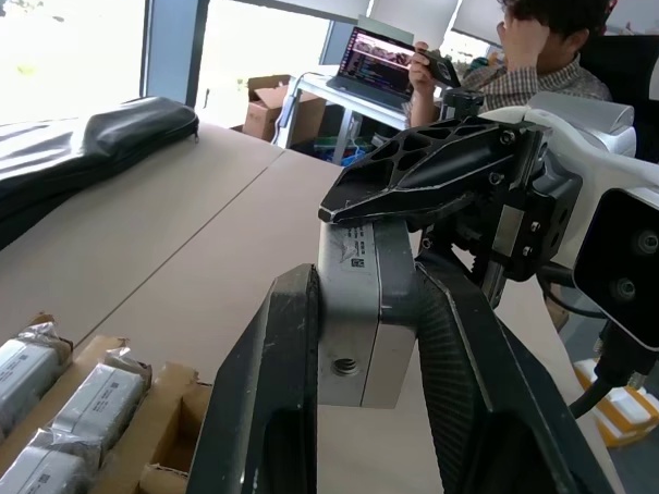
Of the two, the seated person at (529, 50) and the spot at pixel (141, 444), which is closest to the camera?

the spot at pixel (141, 444)

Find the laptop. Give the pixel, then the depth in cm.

(382, 59), 136 cm

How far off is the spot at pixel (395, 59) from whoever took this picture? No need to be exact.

135 cm

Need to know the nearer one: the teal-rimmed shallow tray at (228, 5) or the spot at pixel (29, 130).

I can't spot any teal-rimmed shallow tray.

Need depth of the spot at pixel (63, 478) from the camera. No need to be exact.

16 cm

